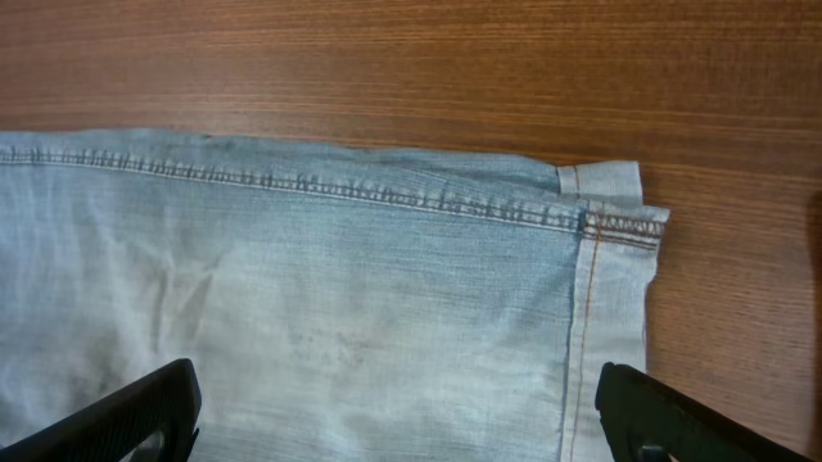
1. In this image, is the denim at (392, 290) less than 8 centimeters from the tips of the fingers?
No
